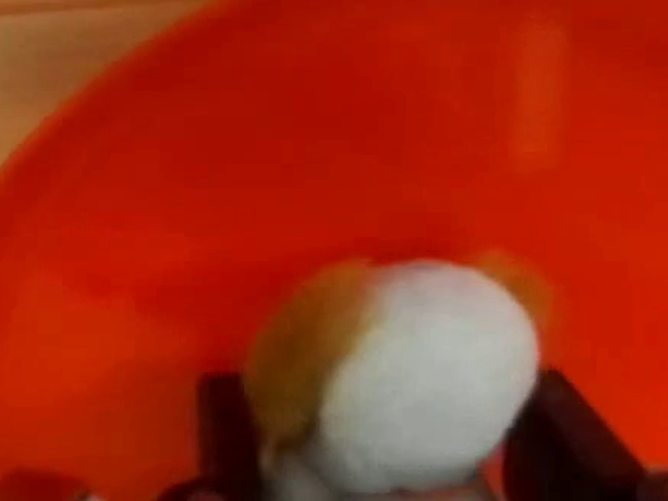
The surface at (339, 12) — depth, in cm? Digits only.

16.6

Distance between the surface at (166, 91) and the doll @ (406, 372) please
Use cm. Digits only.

5.6

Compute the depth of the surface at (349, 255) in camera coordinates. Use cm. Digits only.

18.4

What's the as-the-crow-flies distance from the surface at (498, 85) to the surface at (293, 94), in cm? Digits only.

3.1

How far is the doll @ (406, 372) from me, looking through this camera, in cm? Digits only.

14.9

